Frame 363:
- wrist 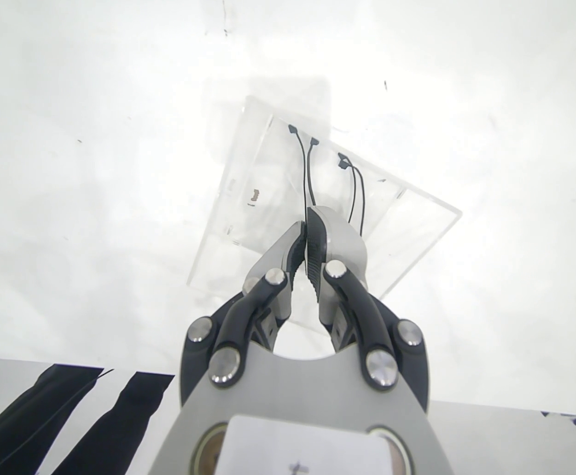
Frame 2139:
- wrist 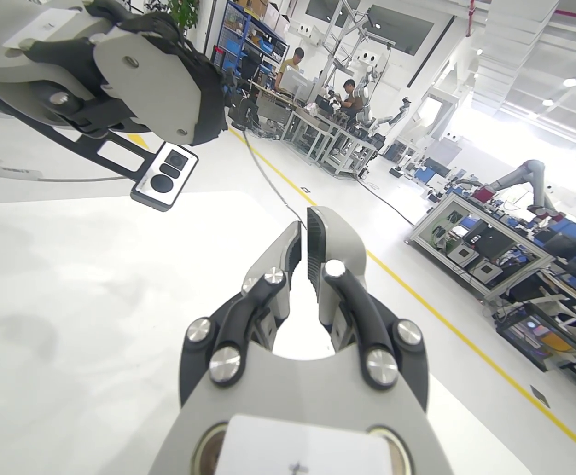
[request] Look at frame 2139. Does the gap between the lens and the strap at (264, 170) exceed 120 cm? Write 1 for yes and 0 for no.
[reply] 1
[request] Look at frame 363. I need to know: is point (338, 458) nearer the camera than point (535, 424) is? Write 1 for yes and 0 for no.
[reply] 1
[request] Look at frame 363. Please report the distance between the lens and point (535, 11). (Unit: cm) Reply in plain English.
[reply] Point (535, 11) sits about 7 cm away.
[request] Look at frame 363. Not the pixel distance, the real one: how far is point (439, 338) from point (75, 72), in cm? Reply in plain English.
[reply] Roughly 29 cm in a straight line.
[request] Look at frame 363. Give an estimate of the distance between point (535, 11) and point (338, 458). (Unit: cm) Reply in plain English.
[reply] My estimate is 17 cm.
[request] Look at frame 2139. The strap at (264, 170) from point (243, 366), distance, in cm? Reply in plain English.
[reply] About 275 cm apart.
